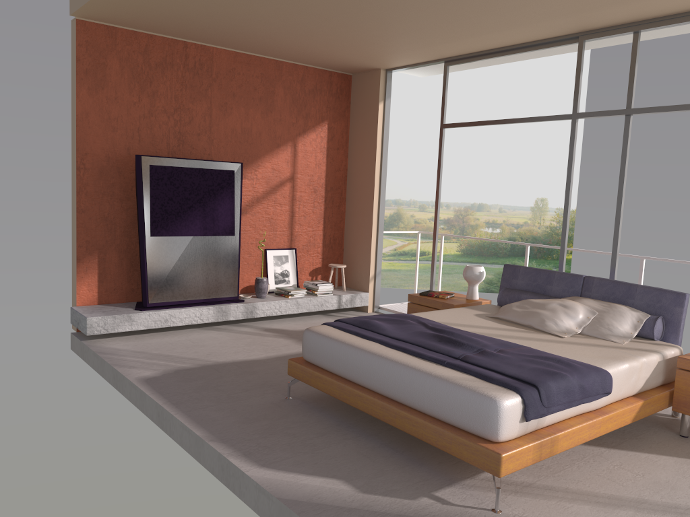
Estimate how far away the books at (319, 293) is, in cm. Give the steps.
Endpoints: (306, 293), (333, 294)
Actual size ≈ 34.6 cm
Size in the image = √((333 - 306)² + (294 - 293)²) = 27 px
Focal length ≈ 600 px
Distance from the camera = focal length × actual size / size in the image = 600 × 34.6 / 27 = 768.9 cm
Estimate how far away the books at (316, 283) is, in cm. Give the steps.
Endpoints: (303, 284), (332, 283)
Actual size ≈ 37.5 cm
Size in the image = √((332 - 303)² + (284 - 283)²) = 29 px
Distance from the camera = focal length × actual size / size in the image = 600 × 37.5 / 29 = 775.9 cm
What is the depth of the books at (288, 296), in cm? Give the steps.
Endpoints: (275, 294), (305, 295)
Actual size ≈ 37.0 cm
Size in the image = √((305 - 275)² + (295 - 294)²) = 30 px
Distance from the camera = focal length × actual size / size in the image = 600 × 37.0 / 30 = 740.0 cm
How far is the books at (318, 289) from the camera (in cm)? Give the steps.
Endpoints: (307, 290), (333, 288)
Actual size ≈ 33.4 cm
Size in the image = √((333 - 307)² + (290 - 288)²) = 26 px
Distance from the camera = focal length × actual size / size in the image = 600 × 33.4 / 26 = 770.8 cm
